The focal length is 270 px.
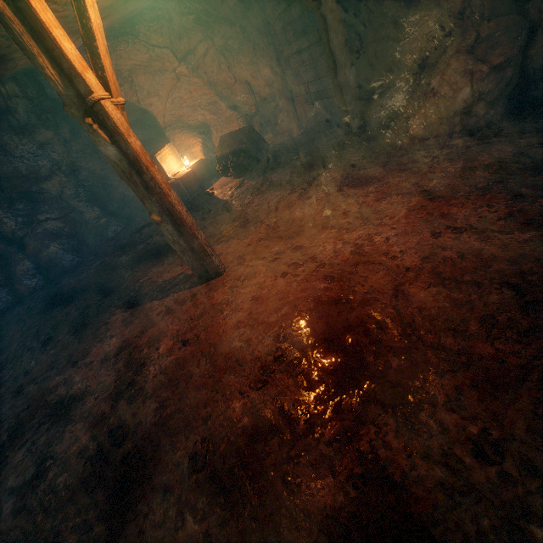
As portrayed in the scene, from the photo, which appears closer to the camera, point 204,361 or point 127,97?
point 204,361

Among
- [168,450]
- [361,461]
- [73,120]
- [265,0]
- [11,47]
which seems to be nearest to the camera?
[361,461]

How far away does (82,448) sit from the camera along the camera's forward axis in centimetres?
313

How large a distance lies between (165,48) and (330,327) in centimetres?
1147

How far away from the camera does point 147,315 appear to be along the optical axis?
4855 mm

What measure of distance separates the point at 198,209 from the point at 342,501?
7859 mm

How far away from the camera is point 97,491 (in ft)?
8.81

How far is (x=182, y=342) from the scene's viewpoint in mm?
3896

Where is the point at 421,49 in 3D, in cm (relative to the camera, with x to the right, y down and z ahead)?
(321, -475, 581)

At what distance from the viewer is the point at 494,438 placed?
1.79m

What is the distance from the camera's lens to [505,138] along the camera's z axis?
4.21 meters

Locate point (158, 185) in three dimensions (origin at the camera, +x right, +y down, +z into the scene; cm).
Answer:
(-160, -122, 384)

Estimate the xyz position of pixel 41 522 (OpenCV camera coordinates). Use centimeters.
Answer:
(-226, 247, 267)

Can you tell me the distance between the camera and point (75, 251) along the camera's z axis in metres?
9.77

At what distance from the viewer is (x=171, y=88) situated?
11039mm

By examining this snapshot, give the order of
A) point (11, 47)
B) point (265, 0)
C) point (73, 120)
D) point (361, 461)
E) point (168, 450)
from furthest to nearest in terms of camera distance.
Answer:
point (73, 120) > point (265, 0) > point (11, 47) > point (168, 450) > point (361, 461)

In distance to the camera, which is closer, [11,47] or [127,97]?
[11,47]

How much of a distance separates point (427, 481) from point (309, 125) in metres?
10.7

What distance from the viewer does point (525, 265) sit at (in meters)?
2.53

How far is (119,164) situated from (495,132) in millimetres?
5865

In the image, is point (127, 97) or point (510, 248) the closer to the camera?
point (510, 248)

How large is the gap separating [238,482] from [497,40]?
24.0 feet

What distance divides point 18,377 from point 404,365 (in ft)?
21.1
